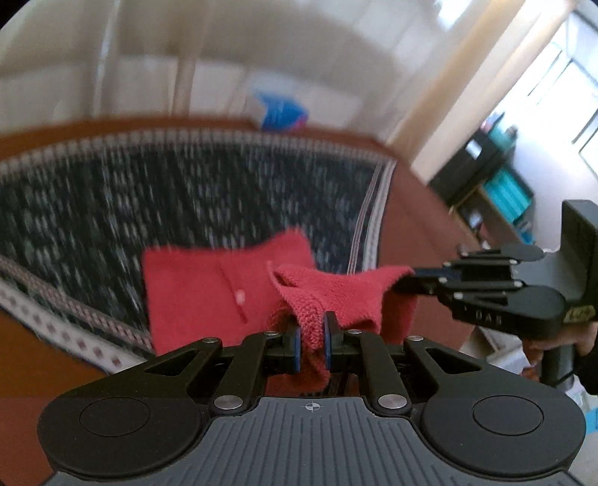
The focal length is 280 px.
| range to the red knit garment @ [224, 288] | 30.5 centimeters |
| the dark patterned rug @ [150, 194] camera range | 33.8 centimeters |
| farther target (the spot at [286, 171], the spot at [159, 237]) | the spot at [286, 171] |
| farther target (the spot at [100, 247], the spot at [201, 153]) | the spot at [201, 153] |
| range to the spot at [166, 121] | 45.8 centimeters |
| the spot at [367, 203] range from camera | 58.5 centimeters |
| measured distance the spot at [166, 121] to the dark patterned rug @ [150, 194] | 22.7 centimeters |
